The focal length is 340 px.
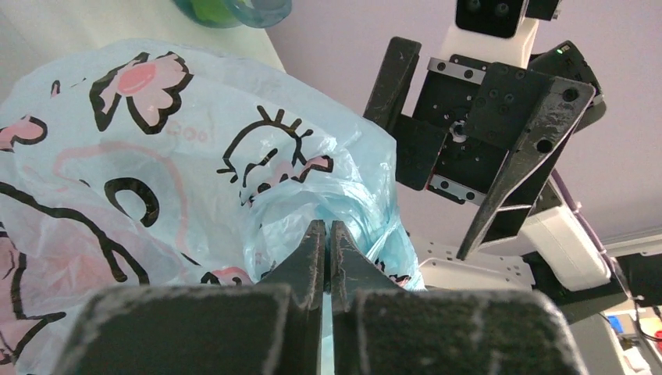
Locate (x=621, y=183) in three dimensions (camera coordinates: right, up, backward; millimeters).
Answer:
(532, 7, -613)

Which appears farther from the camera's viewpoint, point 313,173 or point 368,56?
point 368,56

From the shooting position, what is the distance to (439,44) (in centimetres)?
63.7

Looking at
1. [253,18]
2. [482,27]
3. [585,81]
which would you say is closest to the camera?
[482,27]

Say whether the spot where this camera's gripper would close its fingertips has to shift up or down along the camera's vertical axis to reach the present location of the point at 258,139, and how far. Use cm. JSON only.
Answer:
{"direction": "up", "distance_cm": 4.1}

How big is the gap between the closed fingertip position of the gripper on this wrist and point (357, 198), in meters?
0.019

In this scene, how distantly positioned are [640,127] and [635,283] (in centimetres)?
38.8

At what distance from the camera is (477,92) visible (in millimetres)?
236

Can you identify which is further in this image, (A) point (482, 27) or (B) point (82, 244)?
(A) point (482, 27)

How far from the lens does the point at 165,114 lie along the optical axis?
159 mm

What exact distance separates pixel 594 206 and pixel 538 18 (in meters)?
0.596

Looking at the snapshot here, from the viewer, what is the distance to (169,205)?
0.162 meters

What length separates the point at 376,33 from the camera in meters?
0.664

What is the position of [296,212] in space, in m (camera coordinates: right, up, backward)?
(-0.016, -0.010, -0.145)

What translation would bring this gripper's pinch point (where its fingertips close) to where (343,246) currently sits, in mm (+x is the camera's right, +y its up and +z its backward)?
(5, 0, 38)

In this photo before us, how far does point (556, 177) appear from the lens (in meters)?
0.340

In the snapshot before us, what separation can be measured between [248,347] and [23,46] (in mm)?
378

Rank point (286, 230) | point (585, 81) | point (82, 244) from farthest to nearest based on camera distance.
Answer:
point (585, 81) → point (82, 244) → point (286, 230)

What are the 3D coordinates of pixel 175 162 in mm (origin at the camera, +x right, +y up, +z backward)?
(-75, 12, -159)

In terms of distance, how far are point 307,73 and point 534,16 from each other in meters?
0.577

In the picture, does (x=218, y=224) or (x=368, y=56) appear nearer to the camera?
(x=218, y=224)

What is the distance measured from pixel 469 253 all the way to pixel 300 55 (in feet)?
2.162

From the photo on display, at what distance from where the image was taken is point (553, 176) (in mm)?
337

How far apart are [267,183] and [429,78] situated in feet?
0.522

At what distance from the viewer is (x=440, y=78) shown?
24.4cm

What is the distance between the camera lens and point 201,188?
15.9 cm

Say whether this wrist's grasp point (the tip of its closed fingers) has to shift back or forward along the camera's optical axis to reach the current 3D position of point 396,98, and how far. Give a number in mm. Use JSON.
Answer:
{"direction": "forward", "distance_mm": 84}
